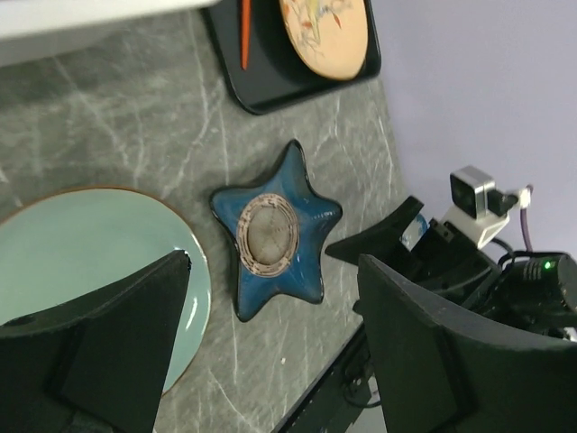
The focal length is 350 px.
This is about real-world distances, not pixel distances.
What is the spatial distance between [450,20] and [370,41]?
137 mm

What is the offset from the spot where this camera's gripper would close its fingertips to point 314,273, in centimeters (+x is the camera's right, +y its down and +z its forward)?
(4.2, 5.7, 32.9)

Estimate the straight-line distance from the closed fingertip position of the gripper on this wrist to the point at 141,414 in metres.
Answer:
0.071

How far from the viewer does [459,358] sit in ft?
0.203

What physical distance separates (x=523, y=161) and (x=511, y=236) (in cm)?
15.6

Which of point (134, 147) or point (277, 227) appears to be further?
point (277, 227)

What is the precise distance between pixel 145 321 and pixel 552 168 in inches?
27.69

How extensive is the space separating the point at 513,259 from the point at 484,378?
376mm

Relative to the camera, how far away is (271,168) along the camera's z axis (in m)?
0.452

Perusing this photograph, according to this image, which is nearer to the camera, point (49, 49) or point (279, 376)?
point (49, 49)

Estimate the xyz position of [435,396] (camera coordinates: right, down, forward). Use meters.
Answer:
(0.031, 0.037, 0.072)

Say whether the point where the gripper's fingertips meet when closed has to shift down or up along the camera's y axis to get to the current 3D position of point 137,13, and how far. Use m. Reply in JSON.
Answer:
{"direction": "up", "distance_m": 0.117}

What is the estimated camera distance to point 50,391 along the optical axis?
0.212 feet

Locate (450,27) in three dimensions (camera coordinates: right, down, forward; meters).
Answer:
(0.275, -0.323, 0.589)

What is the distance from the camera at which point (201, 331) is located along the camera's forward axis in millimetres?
349

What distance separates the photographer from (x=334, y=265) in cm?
56.3

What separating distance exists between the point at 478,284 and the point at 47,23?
0.337 meters

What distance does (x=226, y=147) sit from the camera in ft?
1.347

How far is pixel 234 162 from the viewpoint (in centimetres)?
41.9

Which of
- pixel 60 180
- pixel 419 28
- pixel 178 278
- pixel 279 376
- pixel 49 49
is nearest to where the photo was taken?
pixel 178 278

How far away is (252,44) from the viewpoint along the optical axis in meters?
0.430

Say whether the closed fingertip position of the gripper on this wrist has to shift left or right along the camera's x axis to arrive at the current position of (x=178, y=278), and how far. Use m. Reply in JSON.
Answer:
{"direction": "left", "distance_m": 0.036}

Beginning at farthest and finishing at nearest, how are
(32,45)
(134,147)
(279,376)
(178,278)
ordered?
(279,376) > (134,147) > (32,45) > (178,278)

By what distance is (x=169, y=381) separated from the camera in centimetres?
32.5

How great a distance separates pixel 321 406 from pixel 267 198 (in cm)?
33.6

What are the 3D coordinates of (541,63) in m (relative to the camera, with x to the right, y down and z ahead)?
(0.392, -0.239, 0.538)

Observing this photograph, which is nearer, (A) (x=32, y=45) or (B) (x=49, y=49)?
(A) (x=32, y=45)
